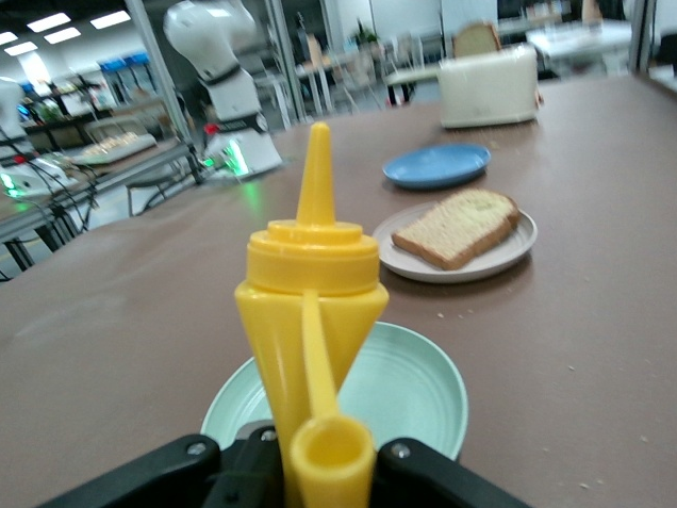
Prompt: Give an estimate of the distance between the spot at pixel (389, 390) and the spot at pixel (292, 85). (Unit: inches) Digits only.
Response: 61

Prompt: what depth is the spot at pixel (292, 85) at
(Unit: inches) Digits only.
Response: 65

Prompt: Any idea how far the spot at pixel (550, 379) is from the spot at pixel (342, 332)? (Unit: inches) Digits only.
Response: 11

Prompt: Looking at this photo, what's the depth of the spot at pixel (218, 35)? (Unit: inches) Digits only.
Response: 36

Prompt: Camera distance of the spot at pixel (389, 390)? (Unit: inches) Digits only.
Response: 13

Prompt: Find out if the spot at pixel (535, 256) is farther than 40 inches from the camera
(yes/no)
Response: No.

